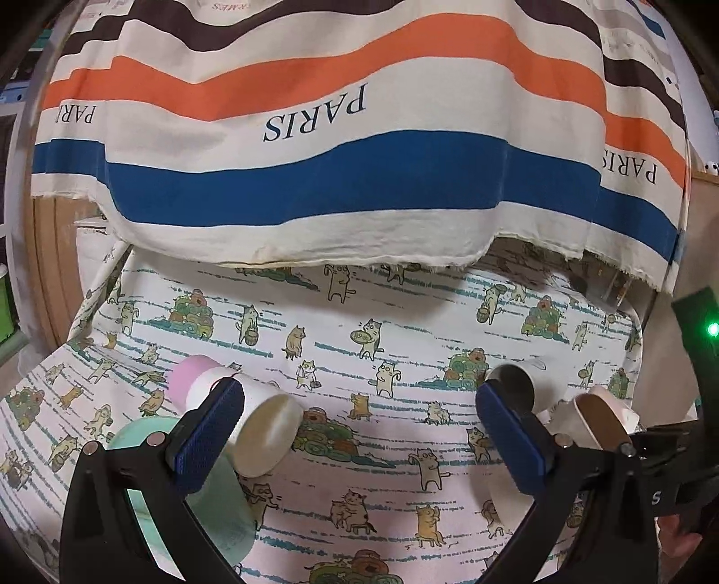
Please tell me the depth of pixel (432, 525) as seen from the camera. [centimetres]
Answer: The camera is 16.5 centimetres from pixel (432, 525).
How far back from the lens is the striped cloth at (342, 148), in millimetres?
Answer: Close to 207 millimetres.
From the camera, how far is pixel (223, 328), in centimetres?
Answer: It's about 33.7 centimetres away.
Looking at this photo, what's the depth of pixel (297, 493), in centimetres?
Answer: Its depth is about 18.0 centimetres.
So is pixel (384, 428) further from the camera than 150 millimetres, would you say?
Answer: Yep
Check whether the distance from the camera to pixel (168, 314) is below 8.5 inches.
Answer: Nope
